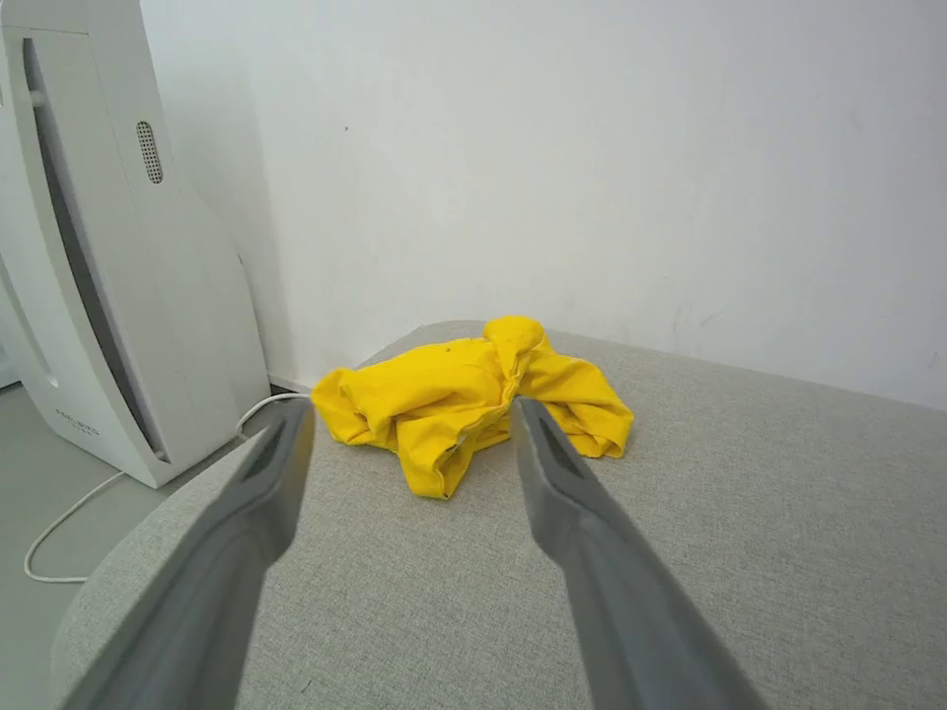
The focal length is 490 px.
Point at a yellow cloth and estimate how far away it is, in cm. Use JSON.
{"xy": [421, 402], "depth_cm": 32.0}
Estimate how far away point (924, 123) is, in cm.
45.0
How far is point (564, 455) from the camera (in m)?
0.088
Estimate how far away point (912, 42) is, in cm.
43.1
